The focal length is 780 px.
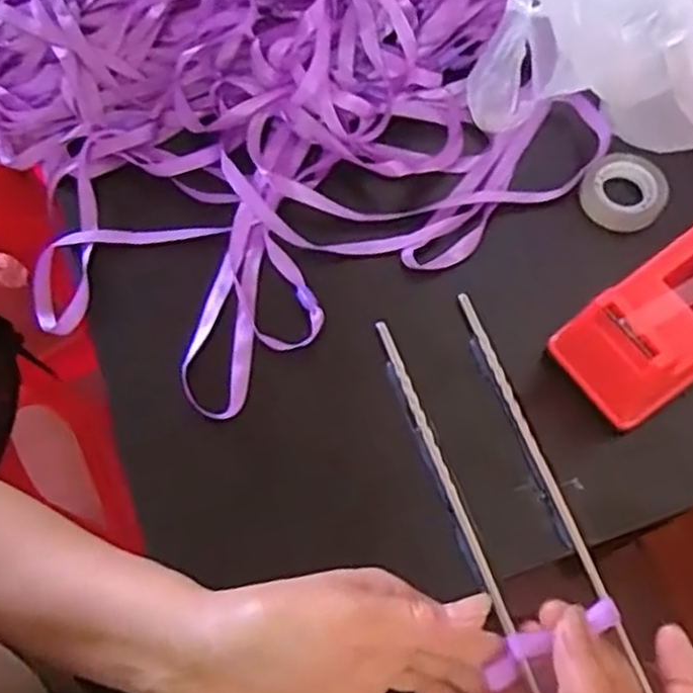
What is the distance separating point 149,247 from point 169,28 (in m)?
0.147

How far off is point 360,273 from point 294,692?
22.9cm

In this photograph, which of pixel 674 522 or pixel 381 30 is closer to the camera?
pixel 381 30

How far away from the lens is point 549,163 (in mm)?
488

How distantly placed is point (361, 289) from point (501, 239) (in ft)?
0.291

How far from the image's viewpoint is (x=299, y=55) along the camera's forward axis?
461 millimetres

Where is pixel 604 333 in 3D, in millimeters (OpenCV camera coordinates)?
(121, -6, 369)

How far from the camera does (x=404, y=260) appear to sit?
44.9 centimetres

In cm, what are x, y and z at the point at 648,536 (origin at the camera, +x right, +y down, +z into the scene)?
(34.6, 21.7, 90.3)

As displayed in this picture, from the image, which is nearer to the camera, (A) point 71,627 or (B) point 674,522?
(A) point 71,627

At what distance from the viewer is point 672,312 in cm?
36.1

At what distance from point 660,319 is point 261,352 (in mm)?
206

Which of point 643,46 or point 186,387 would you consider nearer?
point 643,46

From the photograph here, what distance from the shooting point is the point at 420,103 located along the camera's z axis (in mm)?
491

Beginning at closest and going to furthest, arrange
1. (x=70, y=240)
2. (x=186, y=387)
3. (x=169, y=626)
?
(x=169, y=626)
(x=186, y=387)
(x=70, y=240)

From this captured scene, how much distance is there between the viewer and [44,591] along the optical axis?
35.1 cm

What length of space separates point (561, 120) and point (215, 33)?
0.745ft

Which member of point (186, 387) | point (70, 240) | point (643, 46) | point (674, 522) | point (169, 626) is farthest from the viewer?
point (674, 522)

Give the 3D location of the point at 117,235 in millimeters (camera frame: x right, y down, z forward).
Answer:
(-137, -67, 461)

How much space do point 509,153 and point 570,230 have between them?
0.062m

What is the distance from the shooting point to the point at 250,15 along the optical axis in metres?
0.465

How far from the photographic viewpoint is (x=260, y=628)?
12.08 inches

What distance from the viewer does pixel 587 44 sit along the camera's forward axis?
0.366 metres
